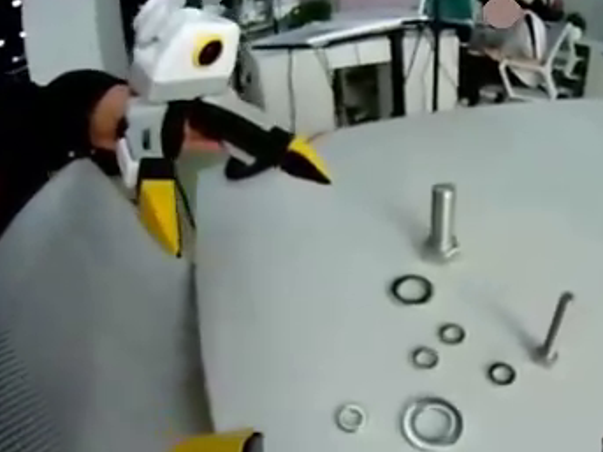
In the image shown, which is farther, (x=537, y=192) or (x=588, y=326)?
(x=537, y=192)

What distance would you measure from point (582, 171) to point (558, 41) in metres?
1.942

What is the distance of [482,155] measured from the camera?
46.1 cm

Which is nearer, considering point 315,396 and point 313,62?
point 315,396

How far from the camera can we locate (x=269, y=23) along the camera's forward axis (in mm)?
3635

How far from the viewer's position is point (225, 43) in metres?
0.196

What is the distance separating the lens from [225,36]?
193 millimetres

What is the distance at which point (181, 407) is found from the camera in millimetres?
236

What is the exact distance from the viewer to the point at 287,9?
3.579 meters

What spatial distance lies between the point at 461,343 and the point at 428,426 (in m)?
0.067

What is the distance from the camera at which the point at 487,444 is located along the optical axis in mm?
162

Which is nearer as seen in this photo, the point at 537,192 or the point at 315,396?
the point at 315,396

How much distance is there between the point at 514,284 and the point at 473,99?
222.1cm

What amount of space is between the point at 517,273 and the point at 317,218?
0.685 ft

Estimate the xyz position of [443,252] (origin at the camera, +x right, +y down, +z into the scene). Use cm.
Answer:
(11.7, 2.1, 29.1)

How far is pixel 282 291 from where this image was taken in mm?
311

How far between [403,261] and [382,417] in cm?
14.8

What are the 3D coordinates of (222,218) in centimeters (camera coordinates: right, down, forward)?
(-9.5, -1.0, 44.0)

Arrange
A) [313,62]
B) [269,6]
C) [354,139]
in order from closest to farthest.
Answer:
[354,139] < [313,62] < [269,6]

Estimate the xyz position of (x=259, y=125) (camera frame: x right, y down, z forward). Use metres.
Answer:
(-0.036, -0.078, 0.288)

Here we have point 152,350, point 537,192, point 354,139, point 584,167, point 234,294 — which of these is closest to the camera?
point 152,350

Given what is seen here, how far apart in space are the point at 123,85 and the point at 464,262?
0.293m

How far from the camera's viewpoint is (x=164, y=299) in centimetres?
32.2
